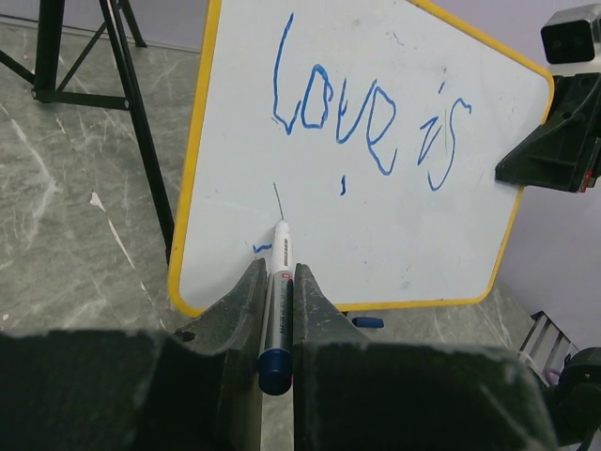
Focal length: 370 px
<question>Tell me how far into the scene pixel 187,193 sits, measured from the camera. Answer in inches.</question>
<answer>7.5 inches</answer>
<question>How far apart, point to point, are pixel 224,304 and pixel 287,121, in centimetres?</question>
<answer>13.4 centimetres</answer>
